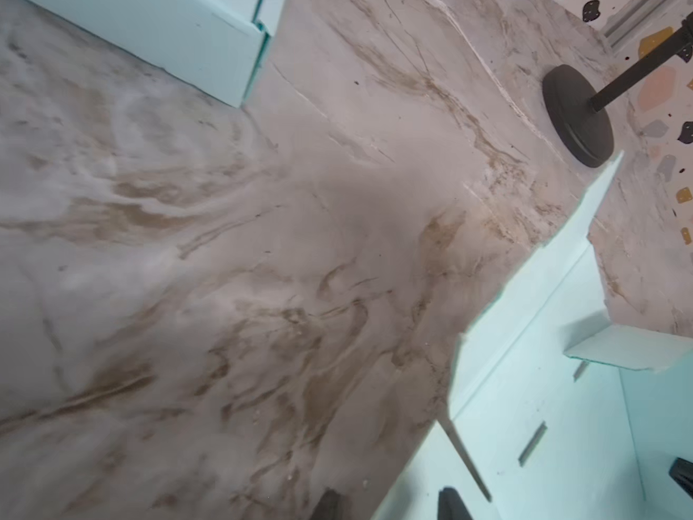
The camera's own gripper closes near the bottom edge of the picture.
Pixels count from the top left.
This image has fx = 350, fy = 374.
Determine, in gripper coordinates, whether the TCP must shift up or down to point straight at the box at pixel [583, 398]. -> Shift down.
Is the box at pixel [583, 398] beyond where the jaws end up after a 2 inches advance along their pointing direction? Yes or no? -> yes
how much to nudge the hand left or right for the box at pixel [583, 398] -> Probably 93 millimetres right.
